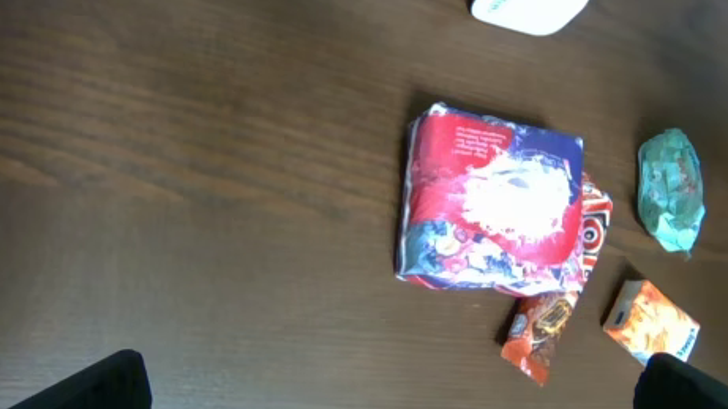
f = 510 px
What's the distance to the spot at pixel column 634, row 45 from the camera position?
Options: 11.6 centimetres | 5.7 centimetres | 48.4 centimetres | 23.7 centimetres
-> 48.4 centimetres
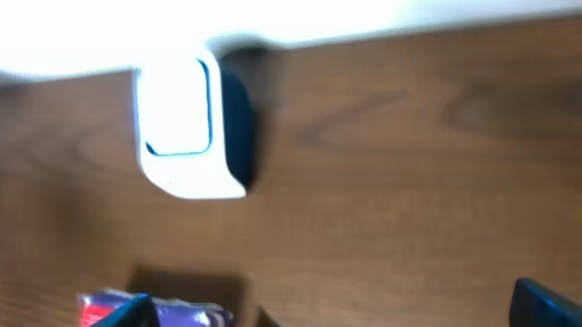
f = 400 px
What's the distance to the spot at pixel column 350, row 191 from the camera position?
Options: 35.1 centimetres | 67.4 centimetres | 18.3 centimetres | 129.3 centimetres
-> 35.1 centimetres
